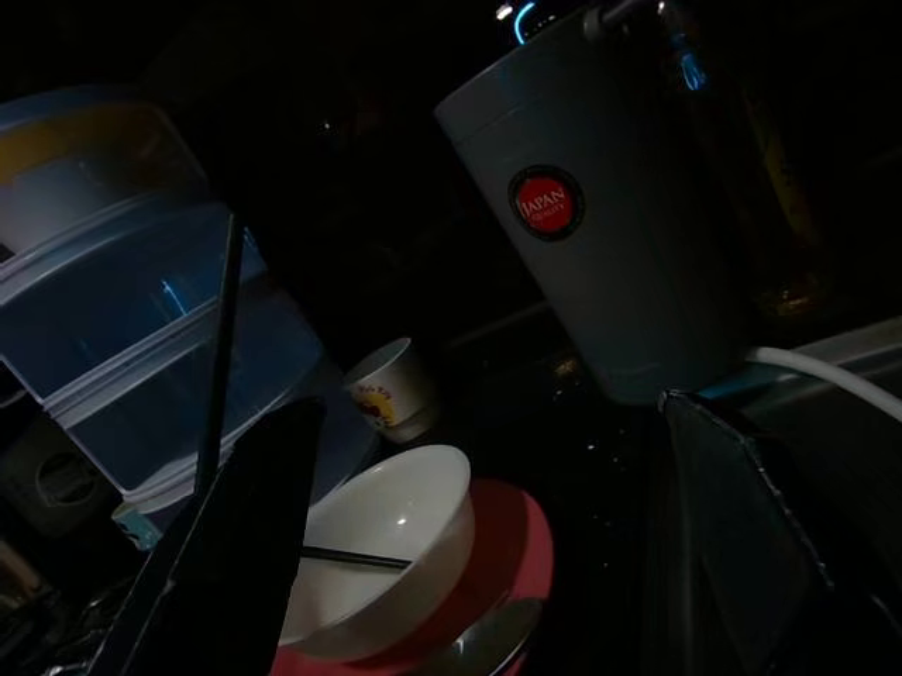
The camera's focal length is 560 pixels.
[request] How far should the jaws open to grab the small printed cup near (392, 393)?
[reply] 0.07 m
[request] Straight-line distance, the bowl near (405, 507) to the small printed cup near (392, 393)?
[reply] 0.17 m
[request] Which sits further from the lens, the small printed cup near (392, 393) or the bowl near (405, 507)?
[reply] the small printed cup
